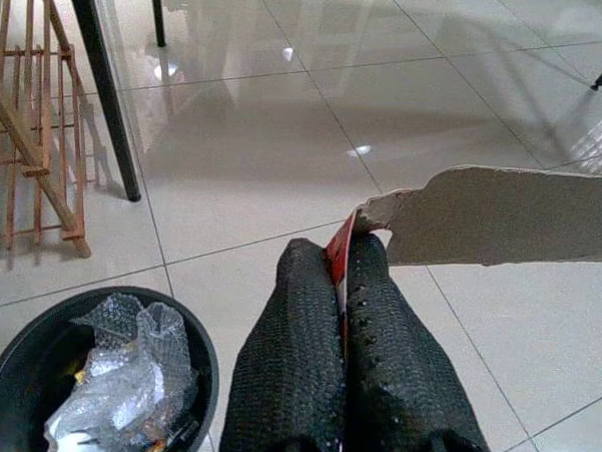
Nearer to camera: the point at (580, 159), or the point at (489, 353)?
The point at (489, 353) is nearer.
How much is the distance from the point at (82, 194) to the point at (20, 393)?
Around 48.5 centimeters.
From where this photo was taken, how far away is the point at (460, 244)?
That's 11.0 centimeters.
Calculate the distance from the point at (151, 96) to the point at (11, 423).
I'd say 82.8 centimeters.
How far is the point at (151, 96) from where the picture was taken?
Maybe 106.5 centimeters.
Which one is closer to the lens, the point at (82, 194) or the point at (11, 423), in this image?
The closer one is the point at (11, 423).
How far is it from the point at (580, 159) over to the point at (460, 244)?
I get 140.6 centimeters.
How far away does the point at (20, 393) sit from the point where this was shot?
Depth: 49.2 centimeters.
